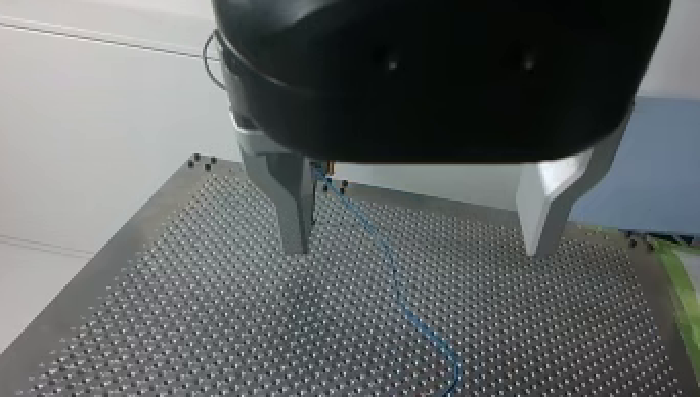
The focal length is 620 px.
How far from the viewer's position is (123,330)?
0.729 m

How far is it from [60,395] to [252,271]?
287 mm

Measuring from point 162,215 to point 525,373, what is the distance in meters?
0.567

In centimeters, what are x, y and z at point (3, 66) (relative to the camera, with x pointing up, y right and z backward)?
(34.1, -89.7, -165.5)

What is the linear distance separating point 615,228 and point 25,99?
4.891ft

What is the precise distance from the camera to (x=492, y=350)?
764mm

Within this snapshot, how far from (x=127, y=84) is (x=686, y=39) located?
1.358 meters

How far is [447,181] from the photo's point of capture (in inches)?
56.51

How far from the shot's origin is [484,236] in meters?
1.001

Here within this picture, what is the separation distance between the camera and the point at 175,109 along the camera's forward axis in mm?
1615

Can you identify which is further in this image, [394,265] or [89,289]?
[394,265]

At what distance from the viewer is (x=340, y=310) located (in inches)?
31.59

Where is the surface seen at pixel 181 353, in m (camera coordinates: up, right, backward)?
(-0.175, -0.191, -0.708)

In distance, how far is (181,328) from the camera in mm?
741

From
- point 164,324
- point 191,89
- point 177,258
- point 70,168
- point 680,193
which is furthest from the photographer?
point 70,168

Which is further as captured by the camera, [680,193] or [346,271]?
[680,193]

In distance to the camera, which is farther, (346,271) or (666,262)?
(666,262)

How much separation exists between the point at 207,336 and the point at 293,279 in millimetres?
153

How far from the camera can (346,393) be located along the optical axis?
0.678 meters

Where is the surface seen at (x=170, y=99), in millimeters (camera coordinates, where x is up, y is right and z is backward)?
(252, -454, -1605)

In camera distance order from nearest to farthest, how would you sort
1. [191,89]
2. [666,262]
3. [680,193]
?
1. [666,262]
2. [680,193]
3. [191,89]

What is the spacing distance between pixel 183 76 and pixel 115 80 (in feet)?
0.607

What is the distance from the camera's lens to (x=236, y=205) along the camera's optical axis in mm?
998
